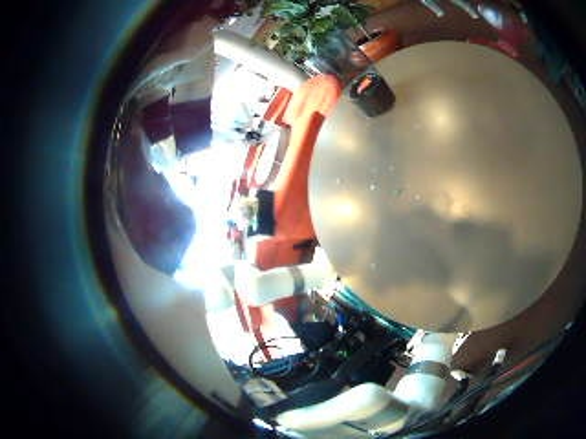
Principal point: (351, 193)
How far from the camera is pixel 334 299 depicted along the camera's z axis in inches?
17.54

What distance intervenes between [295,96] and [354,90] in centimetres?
226.2

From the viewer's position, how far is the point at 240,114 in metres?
3.412

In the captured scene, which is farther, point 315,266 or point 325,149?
point 325,149

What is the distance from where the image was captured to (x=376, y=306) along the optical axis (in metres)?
0.277

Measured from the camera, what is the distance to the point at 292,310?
1.390m

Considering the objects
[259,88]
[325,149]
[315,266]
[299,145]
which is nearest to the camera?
[315,266]

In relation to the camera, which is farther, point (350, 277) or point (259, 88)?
point (259, 88)

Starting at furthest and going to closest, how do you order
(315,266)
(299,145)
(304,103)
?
(304,103)
(299,145)
(315,266)

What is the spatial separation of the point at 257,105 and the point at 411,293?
5912mm

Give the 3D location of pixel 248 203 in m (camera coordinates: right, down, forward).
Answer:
(-0.905, 0.093, 1.018)

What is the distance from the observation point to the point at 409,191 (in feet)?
0.956

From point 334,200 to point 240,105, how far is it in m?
5.570

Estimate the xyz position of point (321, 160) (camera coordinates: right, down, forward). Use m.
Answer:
(-0.118, -0.129, 0.515)

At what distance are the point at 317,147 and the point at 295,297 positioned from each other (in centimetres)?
193.2

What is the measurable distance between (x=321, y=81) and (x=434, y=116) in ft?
6.273

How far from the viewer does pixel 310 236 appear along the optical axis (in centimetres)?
136.2

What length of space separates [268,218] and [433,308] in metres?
1.088

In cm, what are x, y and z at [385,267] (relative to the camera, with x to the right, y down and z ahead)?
(7.8, 17.4, 29.0)

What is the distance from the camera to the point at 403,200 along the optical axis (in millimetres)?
296

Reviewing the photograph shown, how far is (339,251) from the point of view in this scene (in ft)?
1.247

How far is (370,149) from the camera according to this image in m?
0.379

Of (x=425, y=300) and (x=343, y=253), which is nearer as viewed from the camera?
(x=425, y=300)
